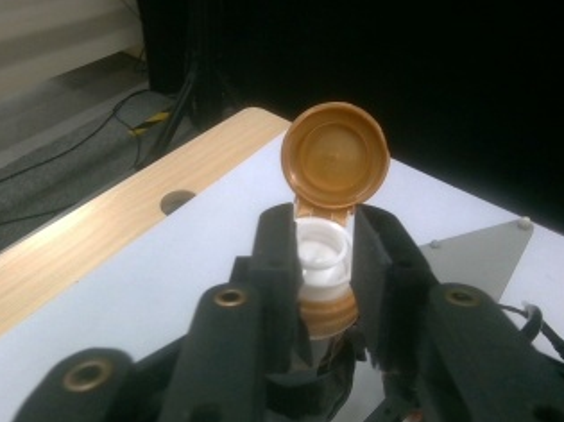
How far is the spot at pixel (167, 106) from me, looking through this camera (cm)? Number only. 181.8
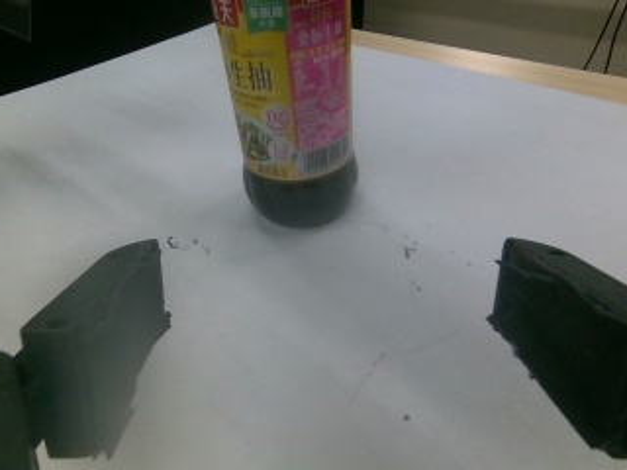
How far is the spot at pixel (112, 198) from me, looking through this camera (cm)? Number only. 27.9
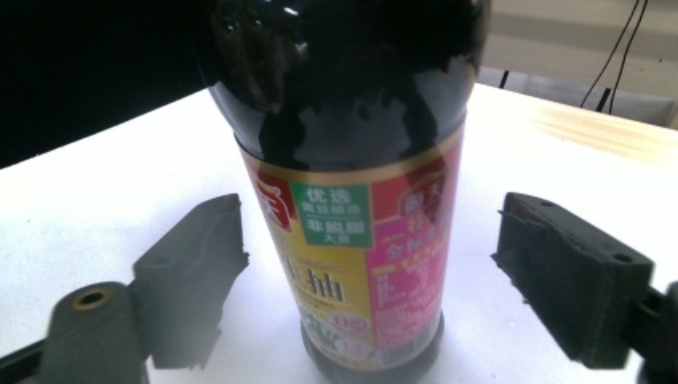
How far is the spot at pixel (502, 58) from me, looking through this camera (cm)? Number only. 131.2
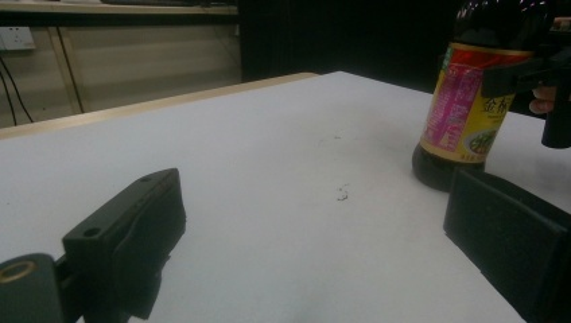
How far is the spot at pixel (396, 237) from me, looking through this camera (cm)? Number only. 22.6
